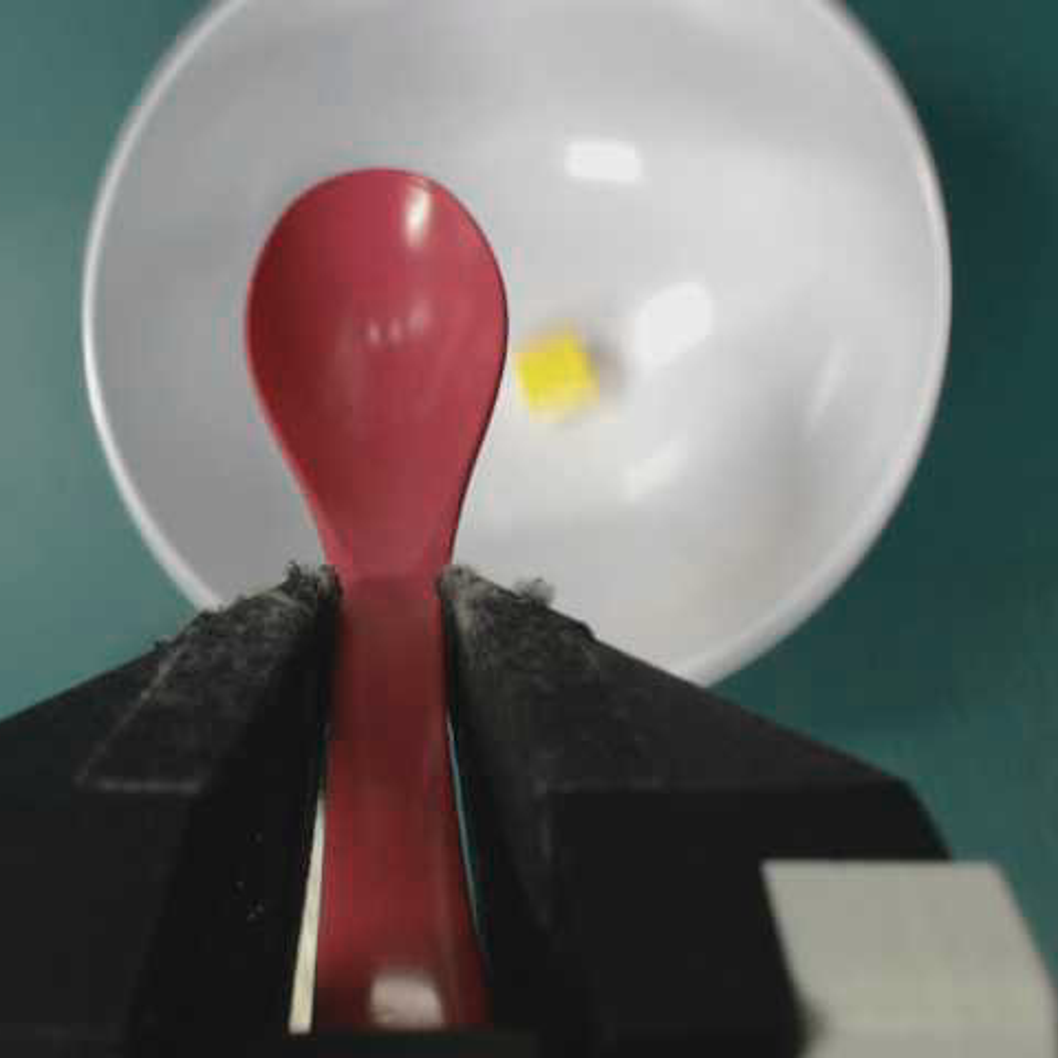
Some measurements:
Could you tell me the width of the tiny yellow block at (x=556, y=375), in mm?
15

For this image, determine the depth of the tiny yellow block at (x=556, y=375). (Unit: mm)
287

